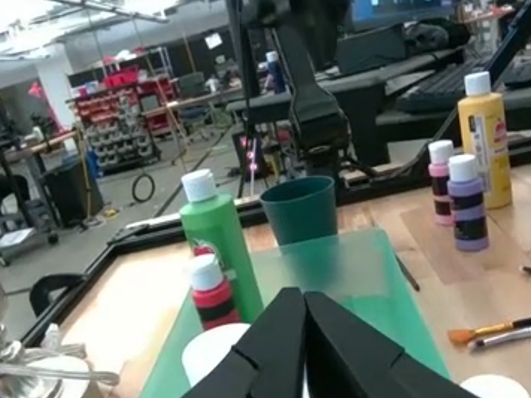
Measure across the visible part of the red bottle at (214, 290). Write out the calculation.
Real span ≈ 3.4 cm
Edges: (193, 297), (230, 285)
Span in pixels = √((230 − 193)² + (297 − 285)²) = 39 px
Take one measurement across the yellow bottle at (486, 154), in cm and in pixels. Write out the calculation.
Real span ≈ 15.8 cm
Edges: (476, 74), (494, 207)
Span in pixels = √((494 − 476)² + (207 − 74)²) = 134 px
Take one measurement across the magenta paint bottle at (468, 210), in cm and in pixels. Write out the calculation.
Real span ≈ 10.0 cm
Edges: (461, 156), (474, 250)
Span in pixels = √((474 − 461)² + (250 − 156)²) = 95 px
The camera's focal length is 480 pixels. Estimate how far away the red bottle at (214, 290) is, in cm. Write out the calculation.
Distance from the camera = focal length × real span / span in pixels = 480 × 3.4 / 39 = 41.8 cm
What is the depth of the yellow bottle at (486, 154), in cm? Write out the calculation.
Distance from the camera = focal length × real span / span in pixels = 480 × 15.8 / 134 = 56.6 cm
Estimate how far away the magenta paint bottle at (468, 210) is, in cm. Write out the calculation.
Distance from the camera = focal length × real span / span in pixels = 480 × 10.0 / 95 = 50.5 cm
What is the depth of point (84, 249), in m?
3.063
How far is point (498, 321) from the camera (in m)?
0.383
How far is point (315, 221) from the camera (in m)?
0.540
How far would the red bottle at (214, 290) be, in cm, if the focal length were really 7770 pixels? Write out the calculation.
Distance from the camera = focal length × real span / span in pixels = 7770 × 3.4 / 39 = 677.4 cm
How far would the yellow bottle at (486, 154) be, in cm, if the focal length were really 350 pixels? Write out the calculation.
Distance from the camera = focal length × real span / span in pixels = 350 × 15.8 / 134 = 41.3 cm
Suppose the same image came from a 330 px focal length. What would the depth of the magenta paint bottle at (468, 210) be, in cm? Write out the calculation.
Distance from the camera = focal length × real span / span in pixels = 330 × 10.0 / 95 = 34.7 cm
